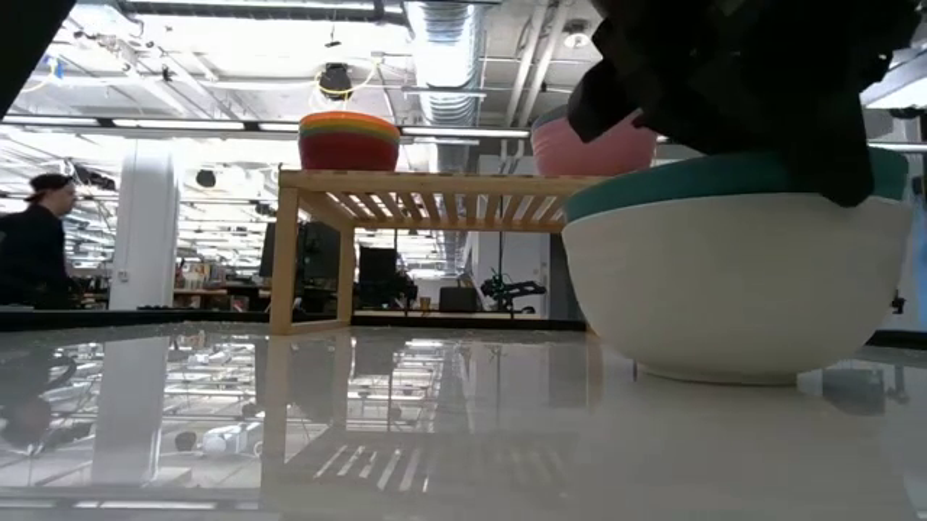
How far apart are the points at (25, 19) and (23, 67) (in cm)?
3.7
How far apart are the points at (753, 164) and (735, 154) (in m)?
0.008
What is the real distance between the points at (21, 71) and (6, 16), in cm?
4.1
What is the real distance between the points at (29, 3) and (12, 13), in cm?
1.3
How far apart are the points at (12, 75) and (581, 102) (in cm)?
39.7
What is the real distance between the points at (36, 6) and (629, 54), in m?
0.38
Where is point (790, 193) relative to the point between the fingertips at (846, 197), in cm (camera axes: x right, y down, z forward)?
-1.4, -0.3, 0.9
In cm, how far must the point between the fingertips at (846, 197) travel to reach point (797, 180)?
1.7
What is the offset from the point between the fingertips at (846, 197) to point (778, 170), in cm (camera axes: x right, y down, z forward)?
-2.1, -1.1, 0.4
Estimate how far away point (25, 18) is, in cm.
31.5
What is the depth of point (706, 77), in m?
0.15
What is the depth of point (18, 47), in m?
0.33
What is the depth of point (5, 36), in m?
0.32
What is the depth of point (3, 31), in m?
0.31
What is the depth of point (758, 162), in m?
0.17
